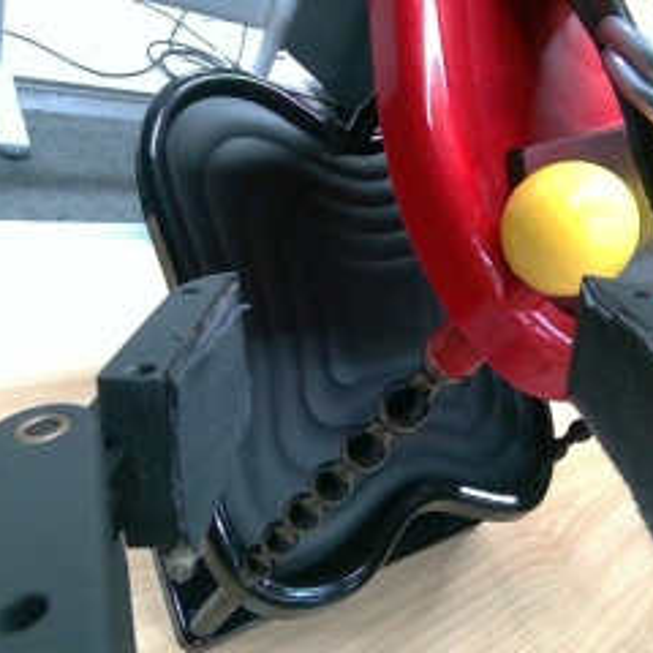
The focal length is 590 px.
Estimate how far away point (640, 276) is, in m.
0.153
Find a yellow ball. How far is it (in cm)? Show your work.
Position in the image: (570, 224)
Edges: (508, 255), (633, 196)
Size in pixels = √((633 − 508)² + (255 − 196)²) = 138 px
Physical size ≈ 3.1 cm
Depth = focal length × physical size ÷ size in pixels = 590 × 3.1 ÷ 138 = 13.3 cm
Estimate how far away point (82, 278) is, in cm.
48.0
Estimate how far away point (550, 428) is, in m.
0.451
